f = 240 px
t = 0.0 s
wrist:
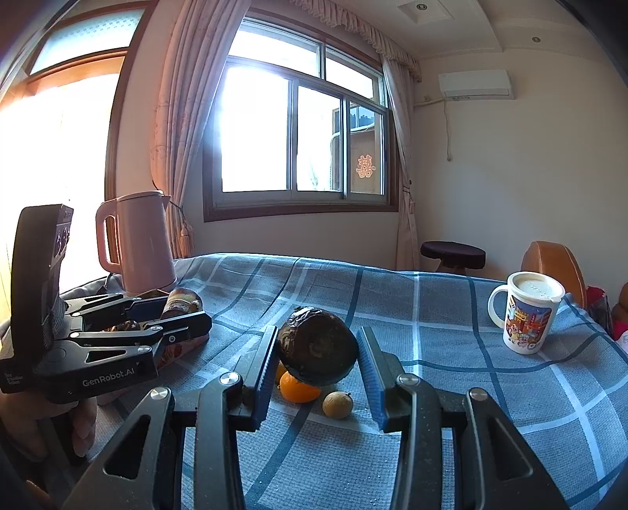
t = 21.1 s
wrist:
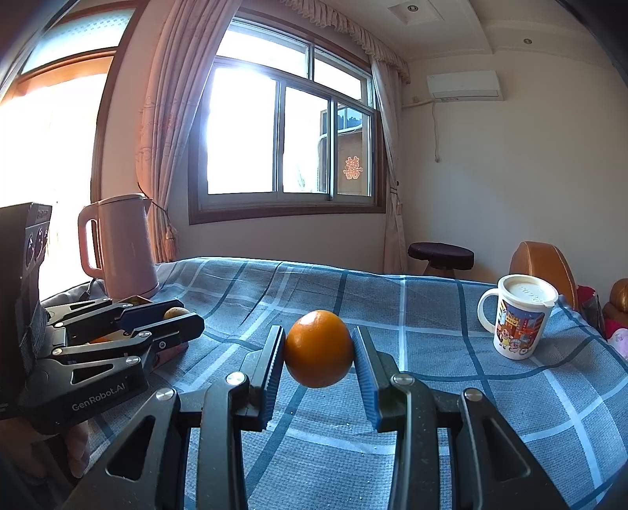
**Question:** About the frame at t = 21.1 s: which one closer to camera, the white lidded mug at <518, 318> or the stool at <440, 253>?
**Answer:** the white lidded mug

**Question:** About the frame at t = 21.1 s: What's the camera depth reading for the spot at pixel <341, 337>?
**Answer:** around 4.3 inches

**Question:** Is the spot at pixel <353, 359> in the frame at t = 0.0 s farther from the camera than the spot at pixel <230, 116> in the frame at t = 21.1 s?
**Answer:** nope

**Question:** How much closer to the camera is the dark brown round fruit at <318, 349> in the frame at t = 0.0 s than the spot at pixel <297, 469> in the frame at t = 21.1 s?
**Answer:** 1.4 inches

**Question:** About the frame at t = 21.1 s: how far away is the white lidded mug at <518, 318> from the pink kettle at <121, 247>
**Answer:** around 27.1 inches

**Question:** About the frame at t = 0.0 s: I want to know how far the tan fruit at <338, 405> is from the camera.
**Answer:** around 7.2 inches

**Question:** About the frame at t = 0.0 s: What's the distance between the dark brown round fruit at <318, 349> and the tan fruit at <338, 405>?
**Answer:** around 4.5 inches

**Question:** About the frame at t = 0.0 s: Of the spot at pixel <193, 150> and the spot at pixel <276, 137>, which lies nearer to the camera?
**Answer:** the spot at pixel <193, 150>

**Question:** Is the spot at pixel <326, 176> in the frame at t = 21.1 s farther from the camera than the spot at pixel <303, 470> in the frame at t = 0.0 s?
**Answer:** yep

